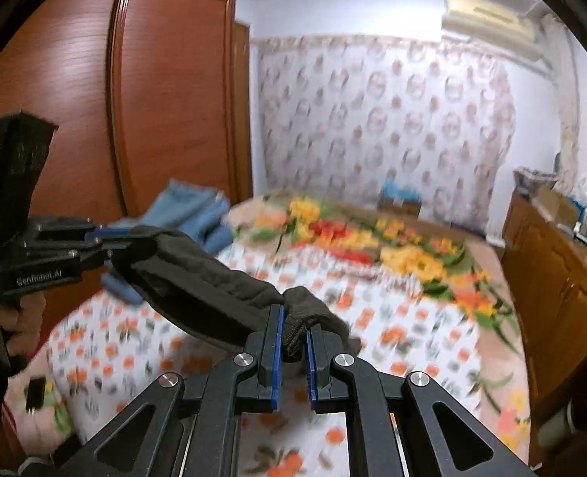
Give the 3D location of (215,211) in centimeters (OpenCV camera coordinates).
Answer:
(-16.2, -5.7, 50.6)

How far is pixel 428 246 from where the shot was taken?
3.633 feet

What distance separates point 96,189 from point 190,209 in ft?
2.049

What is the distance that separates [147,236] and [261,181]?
2.413m

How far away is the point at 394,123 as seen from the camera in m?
1.716

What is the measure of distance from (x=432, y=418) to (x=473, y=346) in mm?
377

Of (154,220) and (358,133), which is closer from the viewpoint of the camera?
(154,220)

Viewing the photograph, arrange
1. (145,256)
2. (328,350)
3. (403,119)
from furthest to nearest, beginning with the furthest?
(403,119) > (145,256) > (328,350)

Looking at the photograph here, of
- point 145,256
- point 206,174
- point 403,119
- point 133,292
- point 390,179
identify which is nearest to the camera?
point 145,256

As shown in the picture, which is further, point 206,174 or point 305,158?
point 305,158

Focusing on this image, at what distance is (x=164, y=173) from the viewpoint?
0.990m

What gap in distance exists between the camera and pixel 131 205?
86.5 cm

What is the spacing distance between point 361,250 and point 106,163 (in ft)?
3.704

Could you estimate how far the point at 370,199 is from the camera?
2.072 meters

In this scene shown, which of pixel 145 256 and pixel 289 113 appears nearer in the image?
pixel 145 256

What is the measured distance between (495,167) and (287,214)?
5.498 ft

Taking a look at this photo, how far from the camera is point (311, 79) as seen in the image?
1.825m

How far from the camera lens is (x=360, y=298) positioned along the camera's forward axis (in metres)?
0.415

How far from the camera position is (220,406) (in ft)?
0.179

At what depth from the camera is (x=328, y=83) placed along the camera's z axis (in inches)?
70.30

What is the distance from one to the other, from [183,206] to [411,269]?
86.8 cm

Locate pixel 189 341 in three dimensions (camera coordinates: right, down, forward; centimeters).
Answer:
(-15.6, 15.3, 32.7)

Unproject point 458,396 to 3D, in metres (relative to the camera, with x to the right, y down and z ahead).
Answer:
(0.224, 0.208, 0.227)
